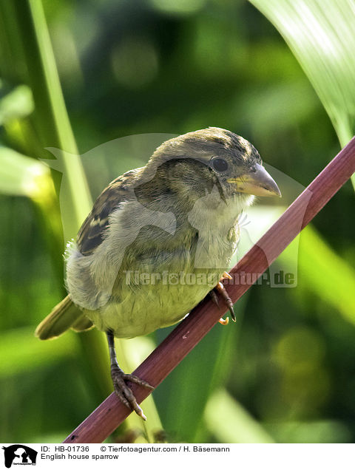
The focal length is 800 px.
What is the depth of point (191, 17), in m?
0.281
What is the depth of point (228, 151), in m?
0.249
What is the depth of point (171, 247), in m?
0.251
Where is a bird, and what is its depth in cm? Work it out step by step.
Position in the image: (160, 242)
Edges: (51, 338), (239, 136)
Apparent size = sqrt((239 - 51)^2 + (338 - 136)^2) = 276 px
Real size: about 8.8 cm
Distance from the camera = focal length * real size / apparent size = 800 * 8.8 / 276 = 25.5 cm
